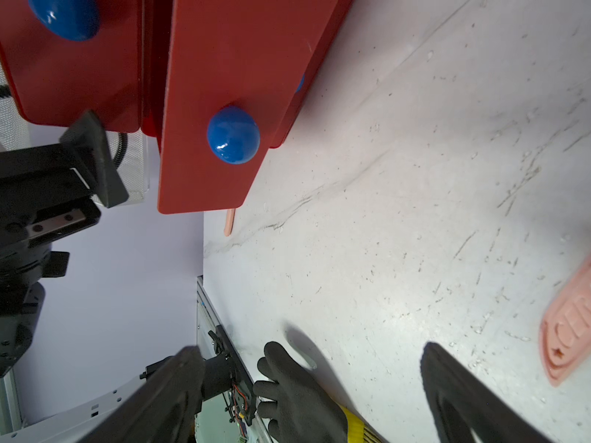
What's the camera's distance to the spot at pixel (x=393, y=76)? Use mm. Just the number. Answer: 181
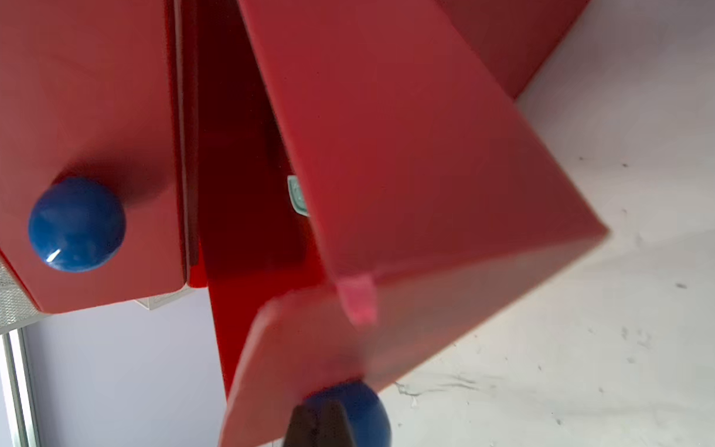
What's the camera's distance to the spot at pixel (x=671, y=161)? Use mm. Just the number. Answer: 142
